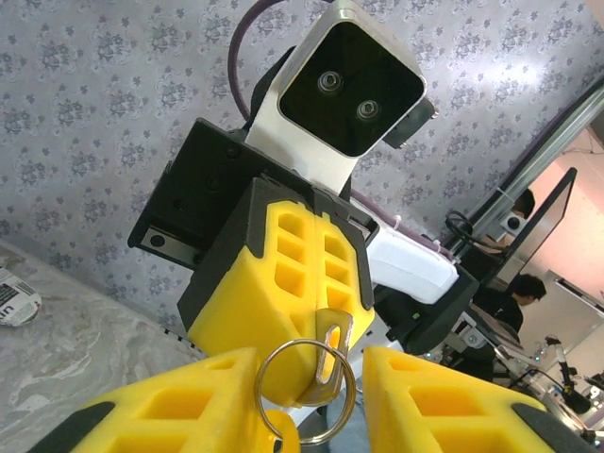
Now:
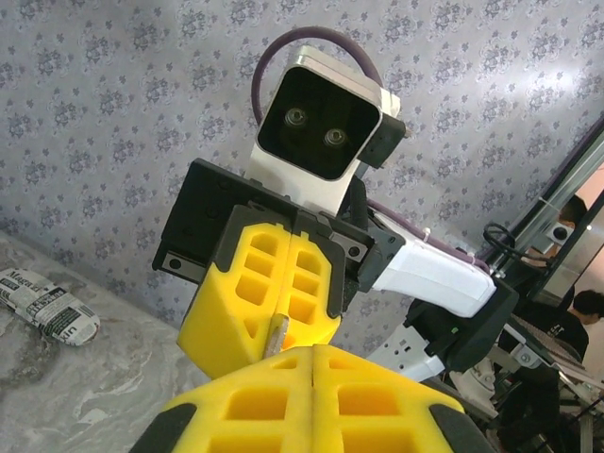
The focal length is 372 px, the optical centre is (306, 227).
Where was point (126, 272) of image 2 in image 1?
[72, 246]
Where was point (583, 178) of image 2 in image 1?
[538, 172]
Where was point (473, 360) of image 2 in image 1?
[431, 345]
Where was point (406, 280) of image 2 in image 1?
[376, 268]
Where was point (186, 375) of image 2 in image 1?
[138, 356]
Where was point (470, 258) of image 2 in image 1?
[436, 246]
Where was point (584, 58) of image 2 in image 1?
[549, 53]
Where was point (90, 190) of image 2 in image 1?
[30, 154]
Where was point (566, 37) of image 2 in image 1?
[535, 31]
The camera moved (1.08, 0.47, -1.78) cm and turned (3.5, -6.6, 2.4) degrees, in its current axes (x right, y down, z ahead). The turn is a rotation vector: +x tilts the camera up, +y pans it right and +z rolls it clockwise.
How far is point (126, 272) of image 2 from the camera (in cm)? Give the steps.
In image 1: (72, 246)
Lens distortion: small
Without the rotation = (72, 246) rotated by (-3.5, 6.6, -2.4) degrees = (128, 275)
Disparity in y = 275 - 272 = 3 px, too small to triangulate
Depth by eye: about 75.4 cm
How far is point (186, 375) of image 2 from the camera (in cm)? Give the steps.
In image 1: (138, 356)
Lens distortion: small
Without the rotation = (138, 356) rotated by (-3.5, 6.6, -2.4) degrees = (190, 382)
Disparity in y = 382 - 375 = 7 px, too small to triangulate
Depth by eye: about 63.5 cm
